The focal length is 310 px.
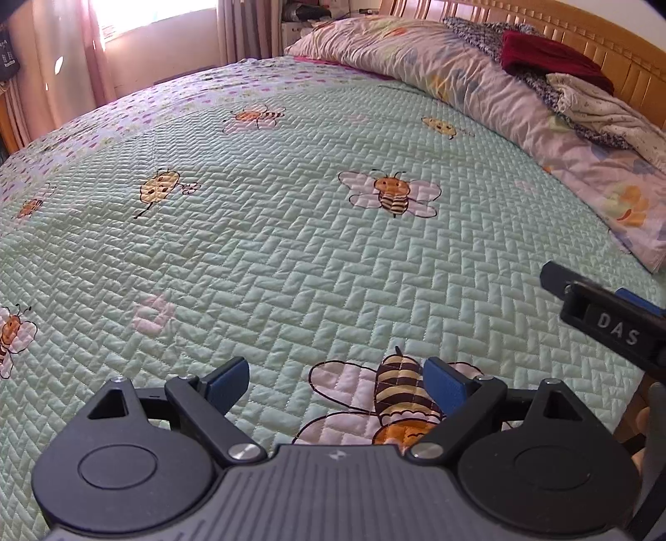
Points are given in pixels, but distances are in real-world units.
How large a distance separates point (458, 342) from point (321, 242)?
18.1 centimetres

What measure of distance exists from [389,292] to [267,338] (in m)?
0.124

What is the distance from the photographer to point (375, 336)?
26.8 centimetres

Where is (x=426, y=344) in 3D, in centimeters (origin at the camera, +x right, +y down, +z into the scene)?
(7.8, 5.0, 26.2)

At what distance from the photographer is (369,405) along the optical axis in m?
0.228

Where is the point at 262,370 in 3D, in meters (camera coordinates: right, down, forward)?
(-0.061, 0.068, 0.244)

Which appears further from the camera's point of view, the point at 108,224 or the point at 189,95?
the point at 189,95

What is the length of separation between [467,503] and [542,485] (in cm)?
1.7

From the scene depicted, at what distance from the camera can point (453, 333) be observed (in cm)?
26.9

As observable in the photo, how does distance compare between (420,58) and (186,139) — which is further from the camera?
(420,58)

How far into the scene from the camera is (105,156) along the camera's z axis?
21.14 inches

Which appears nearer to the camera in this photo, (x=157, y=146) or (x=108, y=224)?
(x=108, y=224)

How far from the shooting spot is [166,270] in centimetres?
31.2

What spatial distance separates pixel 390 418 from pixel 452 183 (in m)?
0.366

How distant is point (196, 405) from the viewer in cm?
8.0

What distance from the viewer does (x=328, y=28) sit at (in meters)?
1.081

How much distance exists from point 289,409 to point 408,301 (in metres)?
0.149

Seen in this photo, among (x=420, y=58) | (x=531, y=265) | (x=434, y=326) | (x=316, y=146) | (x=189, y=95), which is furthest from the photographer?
(x=189, y=95)

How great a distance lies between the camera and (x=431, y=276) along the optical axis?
312mm

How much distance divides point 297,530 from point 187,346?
25.0cm

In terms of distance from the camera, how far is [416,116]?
642mm

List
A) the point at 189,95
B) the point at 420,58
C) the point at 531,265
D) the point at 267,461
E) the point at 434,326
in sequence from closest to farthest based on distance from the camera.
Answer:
the point at 267,461
the point at 434,326
the point at 531,265
the point at 420,58
the point at 189,95

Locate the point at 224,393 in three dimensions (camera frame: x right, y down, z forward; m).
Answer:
(-0.048, 0.045, 0.121)
